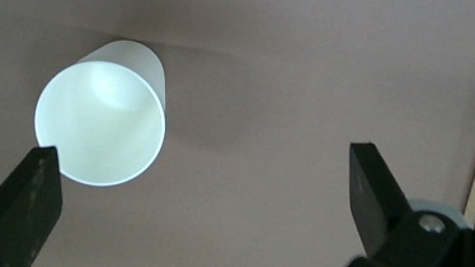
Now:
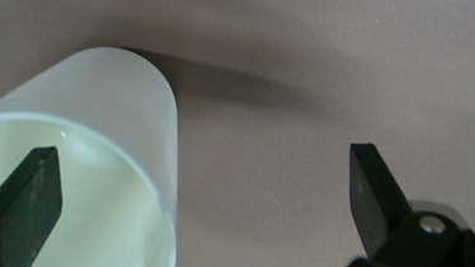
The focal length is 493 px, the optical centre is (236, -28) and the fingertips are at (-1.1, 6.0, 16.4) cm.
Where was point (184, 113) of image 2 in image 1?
[171, 78]
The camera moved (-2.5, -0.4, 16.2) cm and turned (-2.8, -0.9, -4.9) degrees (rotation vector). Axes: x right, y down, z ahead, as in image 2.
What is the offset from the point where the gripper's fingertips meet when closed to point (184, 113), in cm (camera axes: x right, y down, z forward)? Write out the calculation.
Match in image 1: (171, 78)
Lens distortion: small
Without the rotation = (171, 78) rotated by (2.8, 0.9, 4.9) degrees = (172, 47)
Parallax in y = 47 - 113 = -66 px
Pixels from centre = 47 - (-28) = 75 px
Depth = (focal length * move down - pixels from centre * move ahead) / parallax = (493 * (-0.4) - 75 * 16.2) / (-66) = (-197.2 - 1215) / (-66) = -1412.2 / (-66) = 21.4 cm
Right of the camera = (x - centre x) * depth / focal length = (184 - 236) * 21.4 / 493 = -2.3 cm
Down from the camera = (y - centre y) * depth / focal length = (113 - (-28)) * 21.4 / 493 = 6.1 cm
Offset = (right, down, depth) - fingertips = (-2.3, 6.1, 21.4) - (-1.1, 6.0, 16.4) = (-1.2, 0.1, 5.0) cm
If I closed now, would that point be between the fingertips? no
